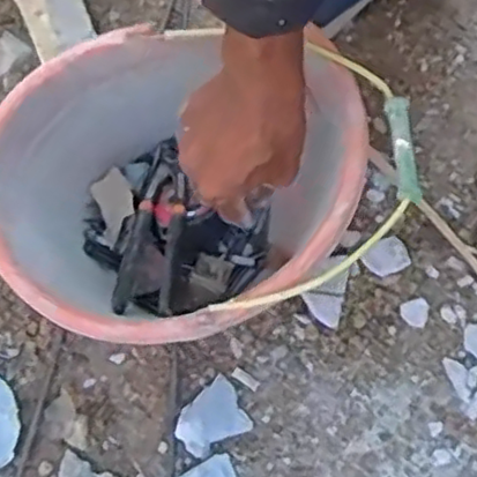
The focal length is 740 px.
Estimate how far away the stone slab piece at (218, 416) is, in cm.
68.6
